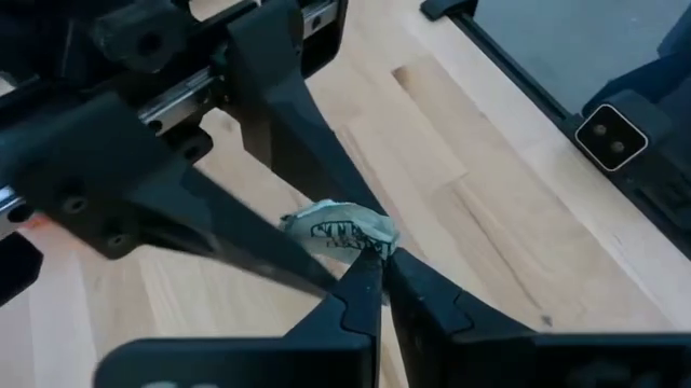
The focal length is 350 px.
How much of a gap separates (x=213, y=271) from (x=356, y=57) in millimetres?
246

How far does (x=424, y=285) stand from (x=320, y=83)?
0.304 meters

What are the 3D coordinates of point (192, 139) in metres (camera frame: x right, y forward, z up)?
(-0.060, 0.133, 0.022)

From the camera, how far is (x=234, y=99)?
0.399 ft

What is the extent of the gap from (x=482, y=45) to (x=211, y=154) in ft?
0.935

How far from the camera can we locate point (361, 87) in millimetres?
339

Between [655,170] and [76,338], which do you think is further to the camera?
[76,338]

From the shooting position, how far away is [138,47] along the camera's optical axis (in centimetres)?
10.1

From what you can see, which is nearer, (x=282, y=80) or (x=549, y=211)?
(x=282, y=80)

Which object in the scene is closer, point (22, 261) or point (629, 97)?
point (22, 261)

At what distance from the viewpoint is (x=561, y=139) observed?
0.292m

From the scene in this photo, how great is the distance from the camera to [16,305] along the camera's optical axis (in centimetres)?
28.5

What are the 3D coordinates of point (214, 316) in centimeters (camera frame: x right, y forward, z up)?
(-10.2, 26.4, -9.0)

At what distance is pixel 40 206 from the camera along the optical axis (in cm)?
8.3

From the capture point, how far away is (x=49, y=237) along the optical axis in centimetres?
30.7

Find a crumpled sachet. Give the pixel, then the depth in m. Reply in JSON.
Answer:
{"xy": [344, 233], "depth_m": 0.104}

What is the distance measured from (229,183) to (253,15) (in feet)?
0.732

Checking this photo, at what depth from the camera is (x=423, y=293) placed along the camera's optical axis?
7.4 cm
